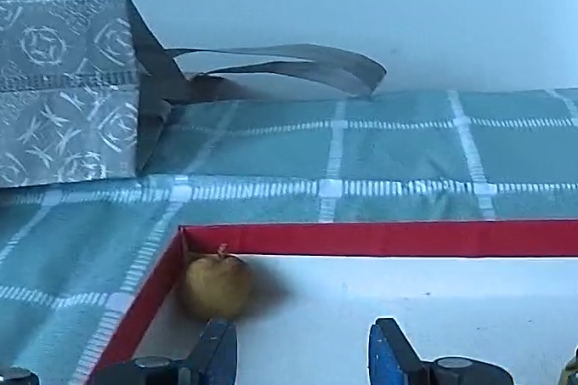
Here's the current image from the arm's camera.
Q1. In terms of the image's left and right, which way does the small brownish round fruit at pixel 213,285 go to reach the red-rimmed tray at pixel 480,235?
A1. Right

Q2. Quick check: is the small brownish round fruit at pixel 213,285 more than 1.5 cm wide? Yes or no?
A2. Yes

